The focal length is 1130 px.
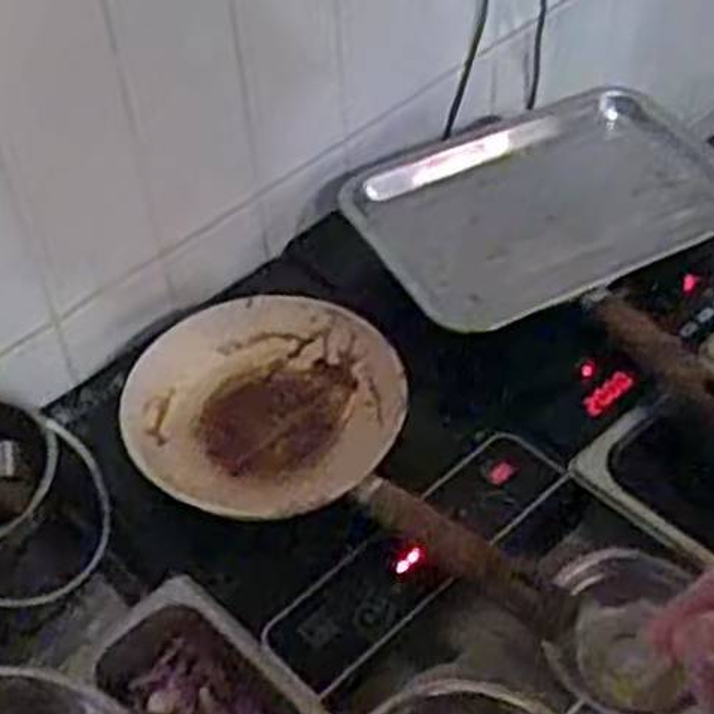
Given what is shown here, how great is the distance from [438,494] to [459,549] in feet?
0.142

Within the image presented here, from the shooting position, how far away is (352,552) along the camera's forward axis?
782mm

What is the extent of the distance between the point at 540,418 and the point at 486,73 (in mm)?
402

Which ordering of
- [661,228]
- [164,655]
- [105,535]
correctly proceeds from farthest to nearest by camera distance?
[661,228], [105,535], [164,655]

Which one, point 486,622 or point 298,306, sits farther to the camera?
point 298,306

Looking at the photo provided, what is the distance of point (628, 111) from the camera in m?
1.038

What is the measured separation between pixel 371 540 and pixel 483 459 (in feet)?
0.356

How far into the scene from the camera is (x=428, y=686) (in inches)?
27.93

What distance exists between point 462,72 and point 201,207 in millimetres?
307

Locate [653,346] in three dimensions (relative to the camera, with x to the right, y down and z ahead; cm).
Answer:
(23.3, -0.8, 88.4)

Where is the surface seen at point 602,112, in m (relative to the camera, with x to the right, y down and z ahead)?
(0.224, -0.222, 1.026)

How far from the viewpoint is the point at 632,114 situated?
40.87 inches

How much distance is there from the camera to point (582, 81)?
60.86 inches

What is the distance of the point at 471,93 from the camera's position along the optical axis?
3.610 feet

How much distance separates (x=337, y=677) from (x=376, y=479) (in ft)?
0.450

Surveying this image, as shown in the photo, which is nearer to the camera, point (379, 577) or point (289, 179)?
point (379, 577)

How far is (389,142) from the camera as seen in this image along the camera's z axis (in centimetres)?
102.2

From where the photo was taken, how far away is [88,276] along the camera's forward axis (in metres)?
0.871

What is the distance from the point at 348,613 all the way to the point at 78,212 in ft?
1.155

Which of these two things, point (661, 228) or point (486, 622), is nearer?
point (486, 622)

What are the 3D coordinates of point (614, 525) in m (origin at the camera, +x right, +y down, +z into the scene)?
(0.184, 0.120, 0.801)

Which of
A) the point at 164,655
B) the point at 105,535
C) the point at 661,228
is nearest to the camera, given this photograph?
the point at 164,655

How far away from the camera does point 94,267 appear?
0.871 m
